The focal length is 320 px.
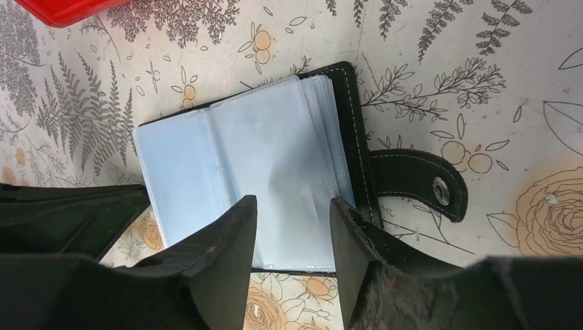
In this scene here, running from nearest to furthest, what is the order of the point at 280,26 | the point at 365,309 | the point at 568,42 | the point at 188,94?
the point at 365,309
the point at 568,42
the point at 280,26
the point at 188,94

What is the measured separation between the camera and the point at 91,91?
0.251 m

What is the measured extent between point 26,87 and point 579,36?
40.3 cm

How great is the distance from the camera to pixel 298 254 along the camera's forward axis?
0.168m

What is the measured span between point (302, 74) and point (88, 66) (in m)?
0.188

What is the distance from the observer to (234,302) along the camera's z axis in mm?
98

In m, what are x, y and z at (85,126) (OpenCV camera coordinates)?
(-0.171, -0.032, 0.266)

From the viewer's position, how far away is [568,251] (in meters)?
0.116

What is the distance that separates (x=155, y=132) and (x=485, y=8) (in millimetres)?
179

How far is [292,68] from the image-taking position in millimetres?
158

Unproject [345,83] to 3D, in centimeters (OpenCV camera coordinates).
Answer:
(2.4, -3.6, 14.4)

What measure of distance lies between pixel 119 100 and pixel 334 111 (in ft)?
0.563

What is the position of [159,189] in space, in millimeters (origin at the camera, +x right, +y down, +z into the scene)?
(-85, 16, 207)

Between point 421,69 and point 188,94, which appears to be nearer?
point 421,69

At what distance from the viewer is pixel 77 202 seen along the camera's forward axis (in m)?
0.203

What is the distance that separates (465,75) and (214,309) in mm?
118

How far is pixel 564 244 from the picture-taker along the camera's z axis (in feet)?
0.380

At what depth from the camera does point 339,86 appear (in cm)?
14.5

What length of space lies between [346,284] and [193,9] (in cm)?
16.8

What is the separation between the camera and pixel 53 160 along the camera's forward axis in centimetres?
30.7

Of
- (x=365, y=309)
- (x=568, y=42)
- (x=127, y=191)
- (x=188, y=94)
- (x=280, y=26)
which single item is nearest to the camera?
(x=365, y=309)

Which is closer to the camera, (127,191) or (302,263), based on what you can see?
(302,263)

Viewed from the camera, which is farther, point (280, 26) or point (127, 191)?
point (127, 191)
